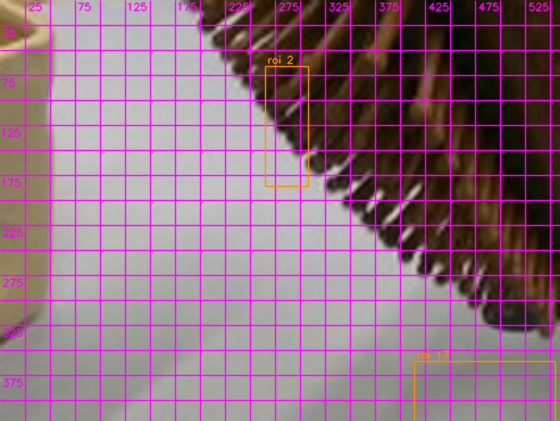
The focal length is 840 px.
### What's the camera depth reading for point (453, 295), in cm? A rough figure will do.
36 cm.

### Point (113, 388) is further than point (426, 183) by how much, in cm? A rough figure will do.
12 cm.

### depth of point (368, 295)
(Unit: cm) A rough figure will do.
35 cm.

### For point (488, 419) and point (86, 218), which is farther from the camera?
Point (86, 218).

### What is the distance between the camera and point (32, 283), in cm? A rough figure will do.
29 cm.

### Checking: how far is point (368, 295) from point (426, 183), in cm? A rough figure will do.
19 cm.

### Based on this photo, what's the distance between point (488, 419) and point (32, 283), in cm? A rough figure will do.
17 cm.

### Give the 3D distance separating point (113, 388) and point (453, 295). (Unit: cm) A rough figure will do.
15 cm.

